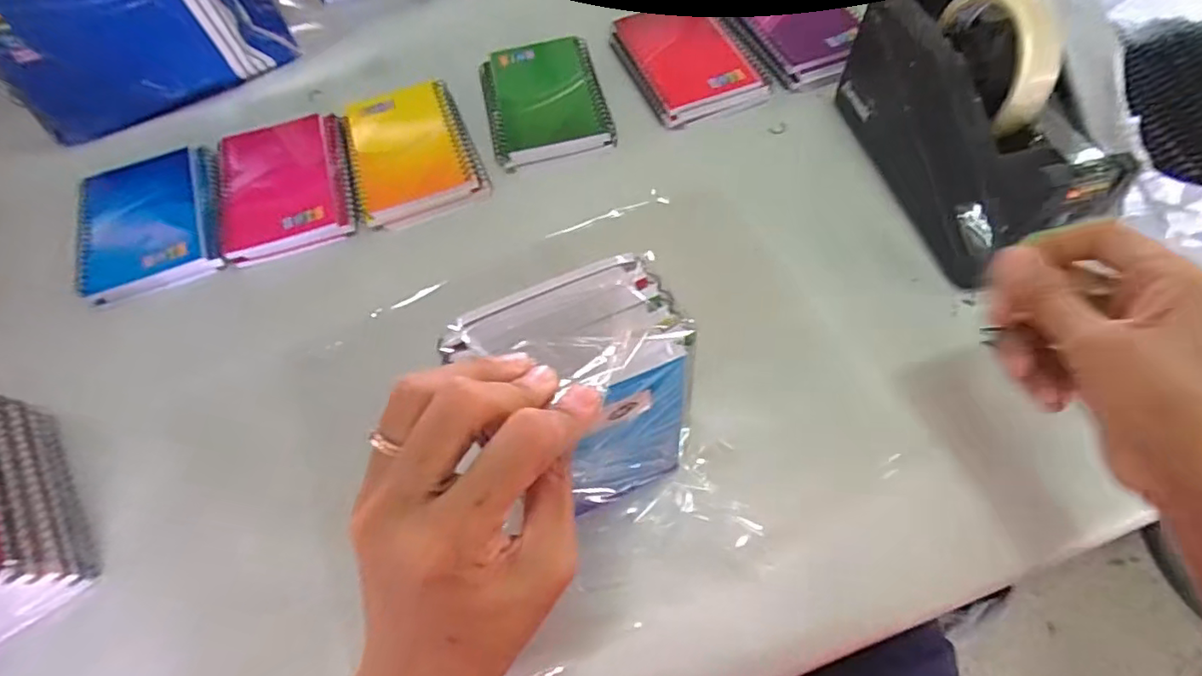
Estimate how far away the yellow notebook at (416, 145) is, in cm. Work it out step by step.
Edges: (354, 188), (473, 143)
Real span ≈ 10.2 cm
Span in the image = √((473 - 354)² + (188 - 143)²) = 127 px
Focal length ≈ 570 px
Depth = focal length · real span / span in the image = 570 · 10.2 / 127 = 45.8 cm
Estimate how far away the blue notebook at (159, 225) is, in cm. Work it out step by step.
Edges: (208, 149), (82, 297)
Real span ≈ 14.7 cm
Span in the image = √((208 - 82)² + (297 - 149)²) = 194 px
Depth = focal length · real span / span in the image = 570 · 14.7 / 194 = 43.2 cm
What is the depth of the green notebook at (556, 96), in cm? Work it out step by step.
Edges: (488, 124), (604, 95)
Real span ≈ 10.0 cm
Span in the image = √((604 - 488)² + (124 - 95)²) = 120 px
Depth = focal length · real span / span in the image = 570 · 10.0 / 120 = 47.5 cm
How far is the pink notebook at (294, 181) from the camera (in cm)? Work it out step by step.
Edges: (286, 122), (286, 254)
Real span ≈ 10.3 cm
Span in the image = 254 - 122 = 132 px
Depth = focal length · real span / span in the image = 570 · 10.3 / 132 = 44.5 cm
